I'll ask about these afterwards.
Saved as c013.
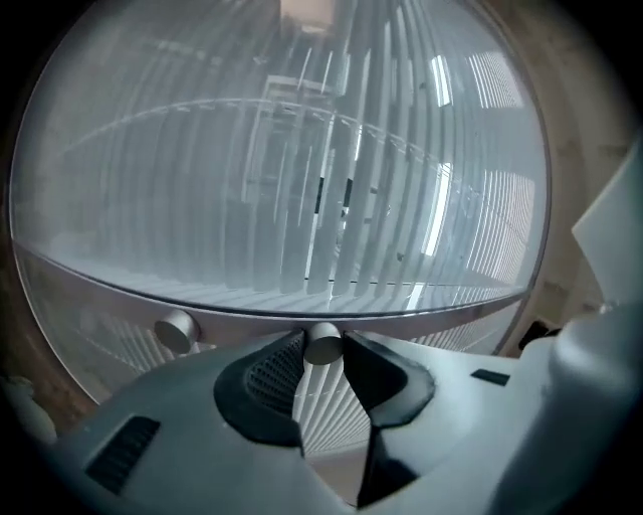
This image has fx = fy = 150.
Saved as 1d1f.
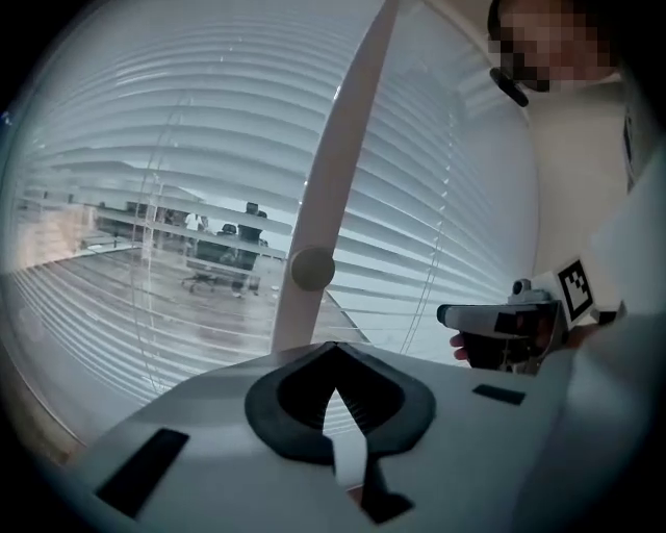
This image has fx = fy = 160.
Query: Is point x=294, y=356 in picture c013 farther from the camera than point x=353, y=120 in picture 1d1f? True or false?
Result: False
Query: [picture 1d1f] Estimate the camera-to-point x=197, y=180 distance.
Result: About 85 mm
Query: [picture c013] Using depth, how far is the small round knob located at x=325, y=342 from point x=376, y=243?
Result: About 96 mm
